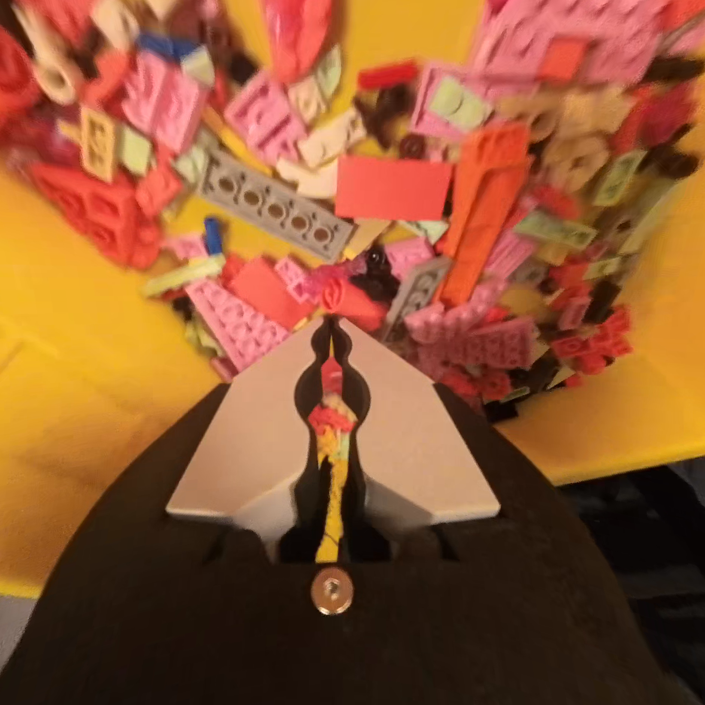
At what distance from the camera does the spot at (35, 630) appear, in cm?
~4.7 cm.
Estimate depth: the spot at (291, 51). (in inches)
~3.3 in.
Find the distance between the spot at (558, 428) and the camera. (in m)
~0.187 m.
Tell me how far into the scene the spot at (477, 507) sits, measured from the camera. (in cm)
~6.7 cm.
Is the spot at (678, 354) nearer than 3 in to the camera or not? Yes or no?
No.
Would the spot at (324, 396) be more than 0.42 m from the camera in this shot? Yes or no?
No.
